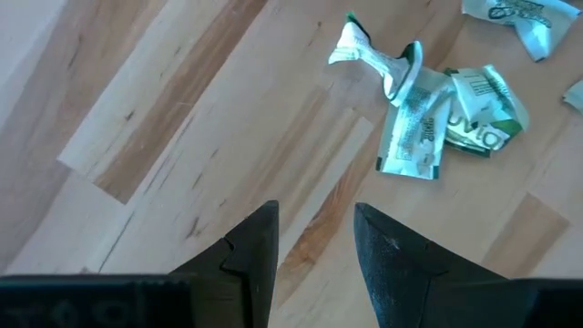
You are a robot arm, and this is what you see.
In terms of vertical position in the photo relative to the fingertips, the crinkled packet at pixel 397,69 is further up.
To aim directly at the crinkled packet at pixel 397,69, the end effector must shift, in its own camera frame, up.
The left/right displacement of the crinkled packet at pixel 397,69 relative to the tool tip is 4 cm right.
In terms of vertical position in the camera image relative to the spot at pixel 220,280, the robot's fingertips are further up.
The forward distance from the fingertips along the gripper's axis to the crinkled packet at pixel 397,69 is 6 cm.
